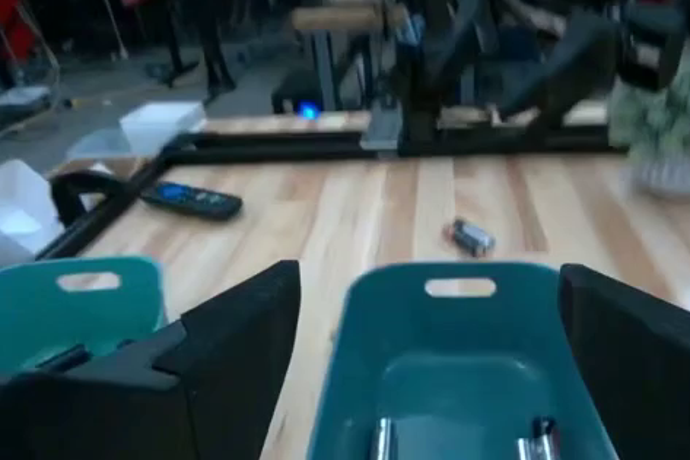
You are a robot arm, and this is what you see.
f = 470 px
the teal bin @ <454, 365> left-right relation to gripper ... right
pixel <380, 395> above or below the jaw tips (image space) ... below
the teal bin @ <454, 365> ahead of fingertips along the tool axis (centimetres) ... 18
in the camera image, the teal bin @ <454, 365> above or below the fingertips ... below
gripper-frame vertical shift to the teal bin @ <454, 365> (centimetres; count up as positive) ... -17
